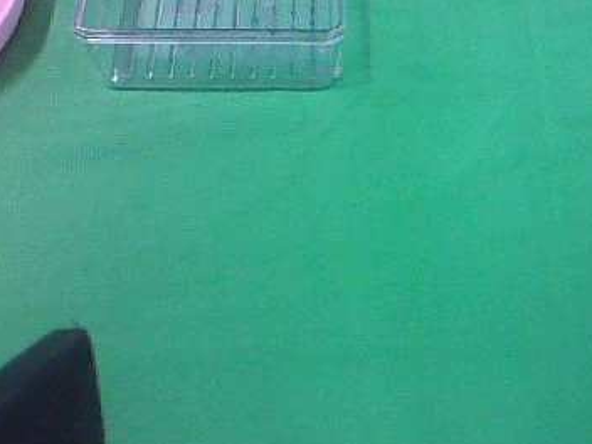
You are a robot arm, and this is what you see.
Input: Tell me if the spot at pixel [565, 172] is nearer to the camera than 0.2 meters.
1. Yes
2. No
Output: 2
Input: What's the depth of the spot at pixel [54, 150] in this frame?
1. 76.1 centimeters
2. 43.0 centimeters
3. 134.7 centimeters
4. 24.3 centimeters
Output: 2
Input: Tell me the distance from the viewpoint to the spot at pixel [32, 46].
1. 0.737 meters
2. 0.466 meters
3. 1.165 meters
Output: 2
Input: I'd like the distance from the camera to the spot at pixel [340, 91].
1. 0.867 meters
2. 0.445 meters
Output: 2
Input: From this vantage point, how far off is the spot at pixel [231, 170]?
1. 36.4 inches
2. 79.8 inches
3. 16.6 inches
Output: 3
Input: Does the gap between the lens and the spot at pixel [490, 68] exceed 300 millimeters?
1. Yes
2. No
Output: 1
